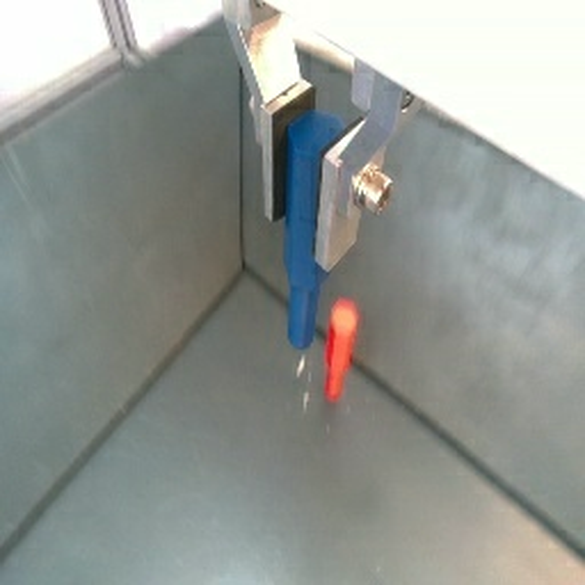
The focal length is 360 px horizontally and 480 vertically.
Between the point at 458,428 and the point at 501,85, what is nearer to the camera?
the point at 501,85

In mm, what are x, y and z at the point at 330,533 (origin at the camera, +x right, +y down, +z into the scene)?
(39, 158, 313)

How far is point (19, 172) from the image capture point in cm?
31.3

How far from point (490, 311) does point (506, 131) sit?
28.9 cm

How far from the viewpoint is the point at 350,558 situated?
30.4 centimetres

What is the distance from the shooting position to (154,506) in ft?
1.066

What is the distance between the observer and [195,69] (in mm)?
398

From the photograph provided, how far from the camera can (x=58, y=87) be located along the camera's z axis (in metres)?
0.689

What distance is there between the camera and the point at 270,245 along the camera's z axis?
16.67 inches

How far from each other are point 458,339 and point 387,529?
5.70 inches

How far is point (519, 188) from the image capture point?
26.4cm

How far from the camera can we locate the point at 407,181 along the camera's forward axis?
1.034ft

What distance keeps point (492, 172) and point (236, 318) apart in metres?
0.277

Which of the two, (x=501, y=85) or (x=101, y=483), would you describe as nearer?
(x=501, y=85)

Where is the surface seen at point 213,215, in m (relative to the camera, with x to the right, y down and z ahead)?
(-0.084, -0.070, 0.419)

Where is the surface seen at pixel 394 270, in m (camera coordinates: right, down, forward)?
(0.107, -0.018, 0.353)

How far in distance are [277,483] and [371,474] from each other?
0.089 m

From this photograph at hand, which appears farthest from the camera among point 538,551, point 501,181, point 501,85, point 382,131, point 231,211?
point 231,211

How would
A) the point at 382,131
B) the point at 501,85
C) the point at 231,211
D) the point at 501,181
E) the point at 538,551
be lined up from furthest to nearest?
the point at 231,211, the point at 538,551, the point at 501,181, the point at 382,131, the point at 501,85

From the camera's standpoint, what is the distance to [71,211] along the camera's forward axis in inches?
13.20

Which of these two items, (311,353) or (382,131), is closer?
(382,131)

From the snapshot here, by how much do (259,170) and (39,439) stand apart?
0.297m

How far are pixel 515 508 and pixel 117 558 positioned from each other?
0.354m
